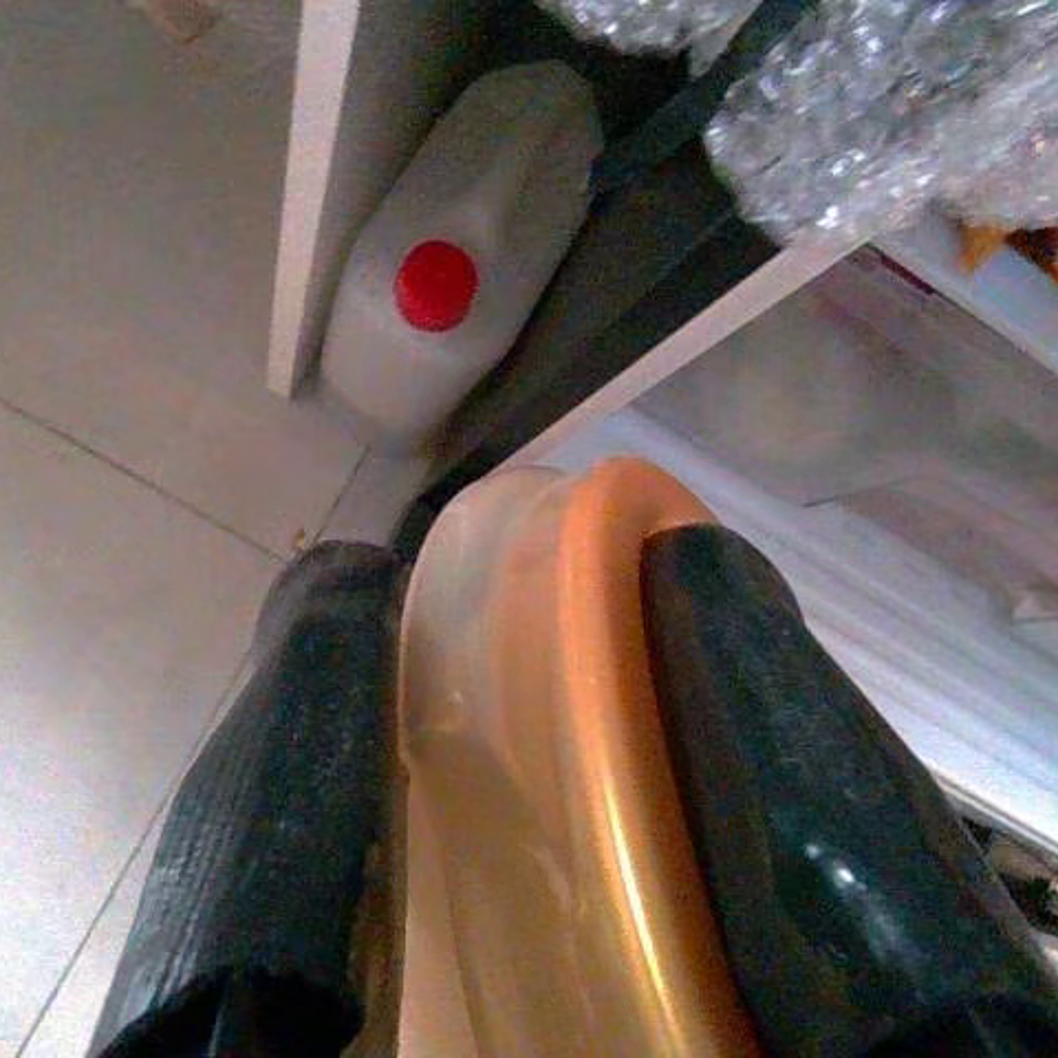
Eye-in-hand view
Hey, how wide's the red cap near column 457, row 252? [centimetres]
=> 4 centimetres or so.
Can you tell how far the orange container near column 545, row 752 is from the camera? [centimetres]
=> Estimated at 7 centimetres.
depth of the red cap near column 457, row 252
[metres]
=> I'd estimate 0.45 metres.
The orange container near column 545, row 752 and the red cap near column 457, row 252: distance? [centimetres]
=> They're about 41 centimetres apart.
